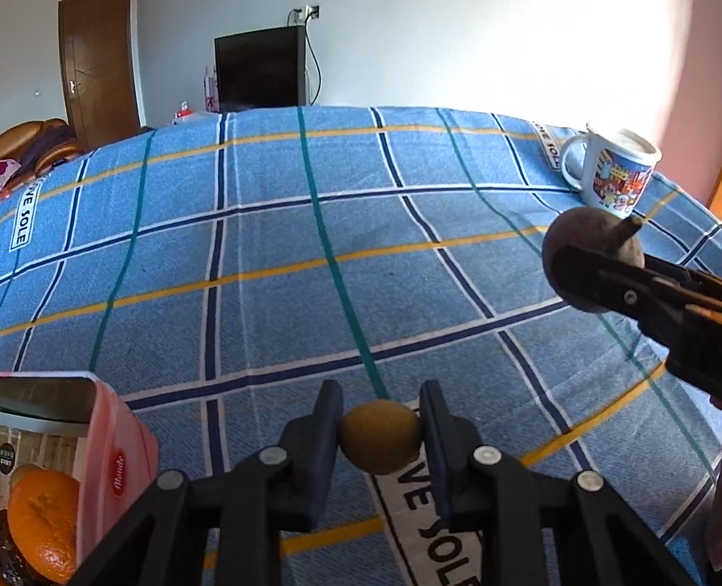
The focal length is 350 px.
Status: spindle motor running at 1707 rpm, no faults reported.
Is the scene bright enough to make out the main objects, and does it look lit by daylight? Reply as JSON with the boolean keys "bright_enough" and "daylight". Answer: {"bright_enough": true, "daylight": true}
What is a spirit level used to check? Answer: It is used to check whether a surface is perfectly horizontal or vertical.
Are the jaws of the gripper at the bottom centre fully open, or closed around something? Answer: Closed around something
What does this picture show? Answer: A black gripper holds a small brownish fruit over a blue checked cloth, with a second gripper holding a round, dark fruit near a patterned mug, and a pink container with an orange fruit at the left.
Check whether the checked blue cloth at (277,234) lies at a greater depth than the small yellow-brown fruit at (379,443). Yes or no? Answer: yes
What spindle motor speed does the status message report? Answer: 1707 rpm
